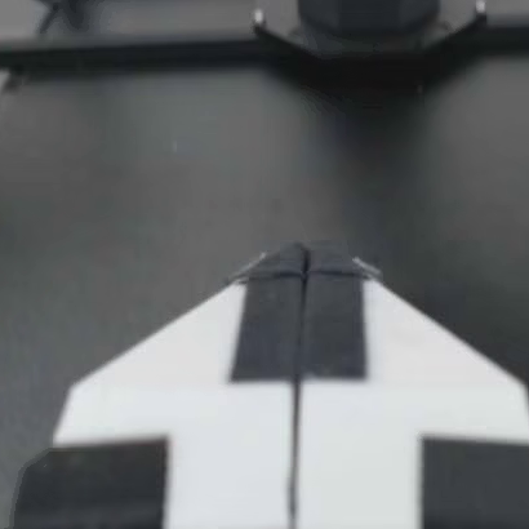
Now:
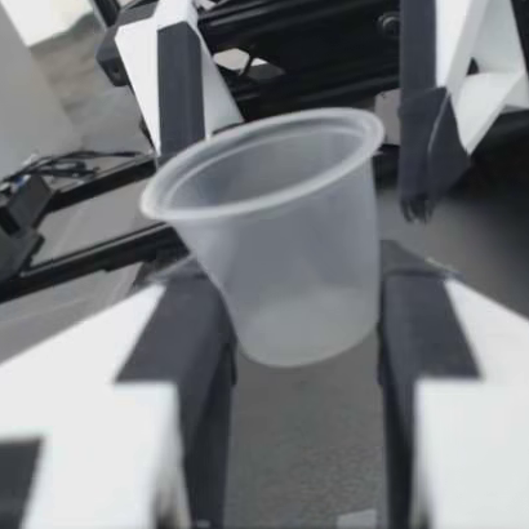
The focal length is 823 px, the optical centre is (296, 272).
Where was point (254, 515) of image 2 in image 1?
[118, 312]
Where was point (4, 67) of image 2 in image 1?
out of view
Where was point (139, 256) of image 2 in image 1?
[5, 64]
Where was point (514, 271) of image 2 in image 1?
[350, 168]
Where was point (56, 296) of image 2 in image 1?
out of view
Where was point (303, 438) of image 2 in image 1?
[164, 261]
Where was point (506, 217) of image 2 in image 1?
[351, 123]
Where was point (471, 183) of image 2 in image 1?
[328, 86]
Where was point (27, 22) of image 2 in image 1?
out of view
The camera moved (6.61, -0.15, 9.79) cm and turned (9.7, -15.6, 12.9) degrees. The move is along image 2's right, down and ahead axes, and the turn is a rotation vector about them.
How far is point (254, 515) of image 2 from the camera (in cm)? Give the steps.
In image 1: (118, 312)
Lens distortion: small
With the camera's turn undone = (118, 312) rotated by (-9.7, 15.6, -12.9) degrees = (371, 466)
Disparity in x = 371 - 254 = 117 px
Pixels from centre = 371 - 296 = 75 px
Depth = (focal length * move right - pixels from centre * move ahead) / disparity = (823 * 6.61 - 75 * 9.79) / 117 = (5440.03 - 734.25) / 117 = 4705.78 / 117 = 40.2 cm
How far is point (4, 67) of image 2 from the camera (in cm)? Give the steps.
In image 1: out of view, so can't triangulate
Estimated depth: about 357.2 cm
